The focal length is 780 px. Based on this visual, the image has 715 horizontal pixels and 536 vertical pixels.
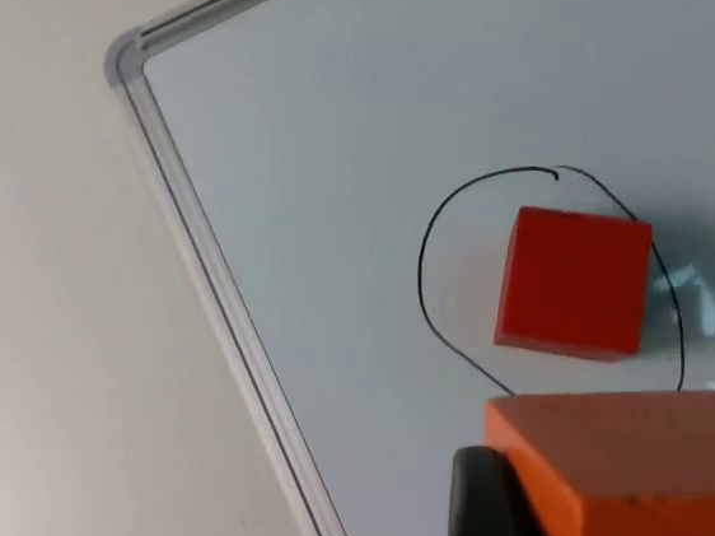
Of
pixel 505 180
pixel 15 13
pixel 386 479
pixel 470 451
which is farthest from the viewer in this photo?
pixel 15 13

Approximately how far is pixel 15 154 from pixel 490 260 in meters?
0.244

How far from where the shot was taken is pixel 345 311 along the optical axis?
0.360 m

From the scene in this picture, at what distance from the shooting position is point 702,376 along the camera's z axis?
0.334 meters

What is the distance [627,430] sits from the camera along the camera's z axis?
11.5 centimetres

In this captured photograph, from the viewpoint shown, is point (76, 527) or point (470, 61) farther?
point (470, 61)

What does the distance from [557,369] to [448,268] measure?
0.219 feet

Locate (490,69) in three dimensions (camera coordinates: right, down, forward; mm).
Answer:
(65, -97, 382)

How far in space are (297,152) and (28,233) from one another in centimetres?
13.8

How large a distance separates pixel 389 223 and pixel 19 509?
0.213 meters

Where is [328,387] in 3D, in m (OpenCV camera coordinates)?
(-0.013, 0.054, 0.352)

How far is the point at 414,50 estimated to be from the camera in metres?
0.389

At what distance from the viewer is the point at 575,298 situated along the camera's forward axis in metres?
0.293

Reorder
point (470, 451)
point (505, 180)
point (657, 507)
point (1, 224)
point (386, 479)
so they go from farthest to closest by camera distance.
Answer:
point (1, 224) → point (505, 180) → point (386, 479) → point (470, 451) → point (657, 507)

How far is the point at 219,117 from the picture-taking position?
1.285ft

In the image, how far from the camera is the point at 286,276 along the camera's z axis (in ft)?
1.205

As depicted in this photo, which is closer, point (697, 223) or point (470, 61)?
point (697, 223)

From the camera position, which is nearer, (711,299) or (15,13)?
(711,299)

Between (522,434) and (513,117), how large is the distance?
281mm

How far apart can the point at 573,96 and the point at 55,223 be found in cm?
25.9

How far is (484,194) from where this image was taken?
14.39 inches

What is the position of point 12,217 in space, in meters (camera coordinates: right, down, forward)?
(-0.171, -0.025, 0.395)

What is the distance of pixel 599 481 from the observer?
9.3 cm
